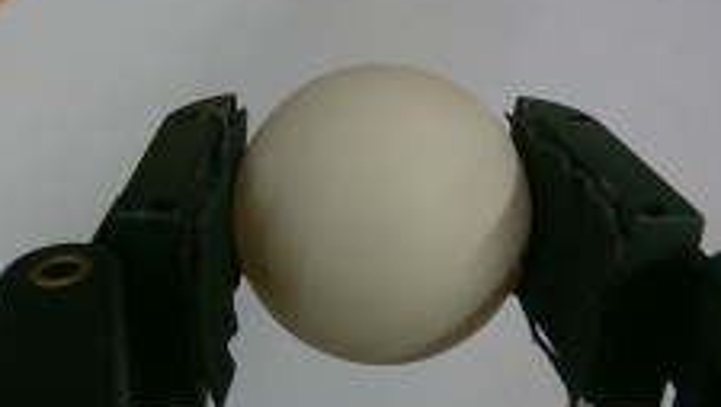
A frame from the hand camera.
**Question:** What's the camera depth reading for pixel [437, 209] (centimetres)? Leave out the unit.
**Answer:** 8.7

**Question:** What is the distance between pixel [152, 123] and the cream ball at [379, 213], measured point to point (centimetres)? Leave out the unit.
**Answer:** 24.0

**Question:** How far would I have to move to get from pixel [68, 306] to pixel [200, 24] in a straight line (centimetres)? Leave out the unit.
**Answer:** 27.3

**Question:** Identify whichever of the cream ball at [379, 213] and pixel [152, 123] lies farther from the camera.
**Answer:** pixel [152, 123]

**Question:** Work out whether pixel [68, 306] or pixel [395, 341] is the more distant one.
**Answer:** pixel [395, 341]

